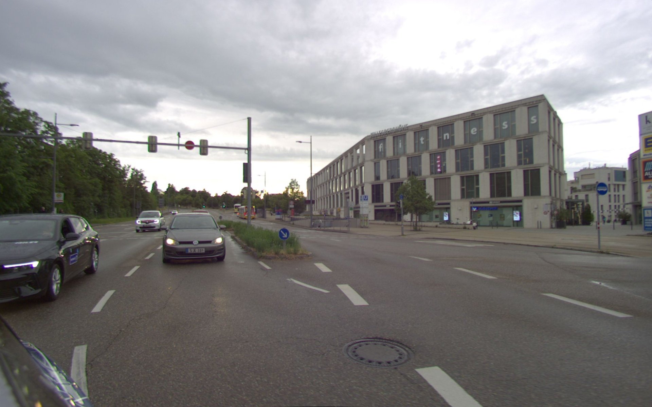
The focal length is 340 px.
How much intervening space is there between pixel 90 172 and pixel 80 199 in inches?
333

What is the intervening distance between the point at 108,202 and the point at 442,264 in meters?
66.7

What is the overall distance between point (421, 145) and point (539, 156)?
1714cm

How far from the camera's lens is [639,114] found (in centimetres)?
2771

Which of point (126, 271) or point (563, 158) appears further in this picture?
point (563, 158)

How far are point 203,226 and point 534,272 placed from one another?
10614mm

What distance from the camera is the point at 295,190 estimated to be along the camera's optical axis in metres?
52.6

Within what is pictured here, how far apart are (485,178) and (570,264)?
39647mm

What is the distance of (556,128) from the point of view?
162 feet

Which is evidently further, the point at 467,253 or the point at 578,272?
the point at 467,253

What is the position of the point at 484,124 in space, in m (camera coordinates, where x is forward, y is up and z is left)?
(47.61, 10.62, -23.01)

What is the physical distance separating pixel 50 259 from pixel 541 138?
49.5 meters

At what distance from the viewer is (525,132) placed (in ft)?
144

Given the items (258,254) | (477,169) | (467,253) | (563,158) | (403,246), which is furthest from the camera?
(563,158)

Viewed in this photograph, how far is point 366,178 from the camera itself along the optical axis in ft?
207

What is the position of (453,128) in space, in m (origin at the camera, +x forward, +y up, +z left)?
(51.02, 10.77, -19.92)

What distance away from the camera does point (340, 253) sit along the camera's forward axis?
46.6ft

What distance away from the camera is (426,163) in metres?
54.1

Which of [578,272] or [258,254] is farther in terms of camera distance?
[258,254]

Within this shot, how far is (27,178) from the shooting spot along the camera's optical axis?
3319cm

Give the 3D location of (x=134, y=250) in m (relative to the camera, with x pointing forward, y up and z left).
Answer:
(15.27, -2.10, 8.39)

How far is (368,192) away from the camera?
6270cm

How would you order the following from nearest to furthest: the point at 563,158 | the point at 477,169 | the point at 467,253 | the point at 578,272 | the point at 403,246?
the point at 578,272 < the point at 467,253 < the point at 403,246 < the point at 477,169 < the point at 563,158
